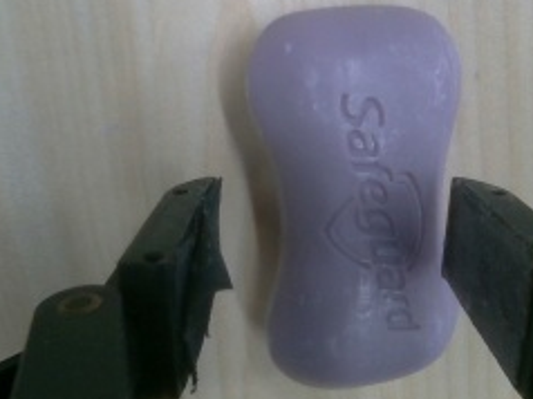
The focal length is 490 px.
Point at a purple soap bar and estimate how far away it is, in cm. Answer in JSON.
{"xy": [352, 81], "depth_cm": 9.9}
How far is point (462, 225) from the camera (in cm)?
9.3
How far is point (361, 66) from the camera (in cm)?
9.9
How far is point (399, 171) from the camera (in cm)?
10.6
